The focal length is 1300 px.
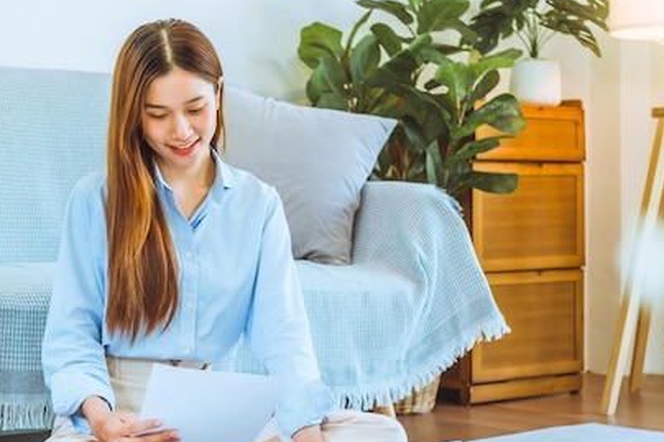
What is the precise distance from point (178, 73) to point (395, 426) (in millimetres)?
668

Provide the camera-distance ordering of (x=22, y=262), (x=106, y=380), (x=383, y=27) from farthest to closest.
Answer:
(x=383, y=27), (x=22, y=262), (x=106, y=380)

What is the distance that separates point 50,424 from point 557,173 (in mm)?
2024

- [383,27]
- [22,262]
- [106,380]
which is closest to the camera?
[106,380]

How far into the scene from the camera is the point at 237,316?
2103 mm

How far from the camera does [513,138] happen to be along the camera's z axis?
3.68 m

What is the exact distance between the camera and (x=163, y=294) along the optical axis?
201cm

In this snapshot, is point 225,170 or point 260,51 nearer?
point 225,170

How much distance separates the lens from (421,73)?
3.87 metres

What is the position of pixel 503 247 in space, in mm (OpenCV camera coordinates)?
(485, 74, 3674)

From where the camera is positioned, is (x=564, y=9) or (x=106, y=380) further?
(x=564, y=9)

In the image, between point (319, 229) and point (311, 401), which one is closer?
point (311, 401)

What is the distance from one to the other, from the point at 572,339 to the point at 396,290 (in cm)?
130

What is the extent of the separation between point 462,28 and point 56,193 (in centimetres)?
133

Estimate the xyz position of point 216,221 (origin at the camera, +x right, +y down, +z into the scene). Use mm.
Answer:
(-186, 0, 2092)

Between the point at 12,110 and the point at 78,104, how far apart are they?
16 cm

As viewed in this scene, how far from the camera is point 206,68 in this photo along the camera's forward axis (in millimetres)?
2041

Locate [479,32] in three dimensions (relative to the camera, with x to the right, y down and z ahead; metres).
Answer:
(0.43, -0.55, 3.77)

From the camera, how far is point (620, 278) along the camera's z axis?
421 cm

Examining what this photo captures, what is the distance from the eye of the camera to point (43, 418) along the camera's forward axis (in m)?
2.21

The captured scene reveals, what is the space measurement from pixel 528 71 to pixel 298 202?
1.12 meters

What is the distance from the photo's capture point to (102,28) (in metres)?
3.31

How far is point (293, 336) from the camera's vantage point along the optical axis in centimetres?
203
